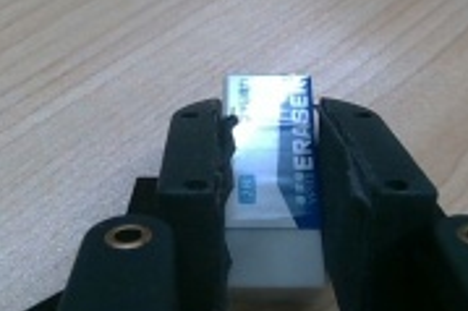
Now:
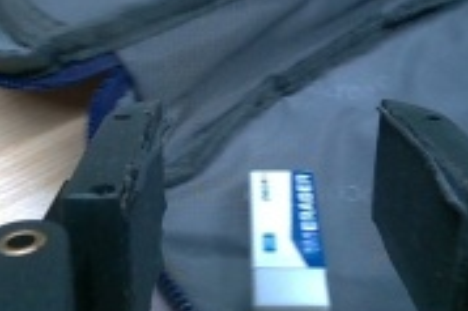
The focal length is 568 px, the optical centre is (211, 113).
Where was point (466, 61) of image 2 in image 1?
out of view
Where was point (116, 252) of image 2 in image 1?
on the gripper
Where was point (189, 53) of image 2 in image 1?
out of view
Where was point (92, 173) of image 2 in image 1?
on the gripper
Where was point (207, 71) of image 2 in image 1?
out of view
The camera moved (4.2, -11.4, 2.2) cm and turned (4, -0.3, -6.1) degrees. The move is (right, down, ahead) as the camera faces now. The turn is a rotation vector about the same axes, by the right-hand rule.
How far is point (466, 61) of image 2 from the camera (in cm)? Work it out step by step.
Match in image 1: out of view, so can't triangulate
Depth by eye ~ 20.0 cm
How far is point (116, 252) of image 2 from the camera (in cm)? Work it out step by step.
Match in image 1: it moves with the camera, so can't triangulate
Depth by eye ~ 7.3 cm
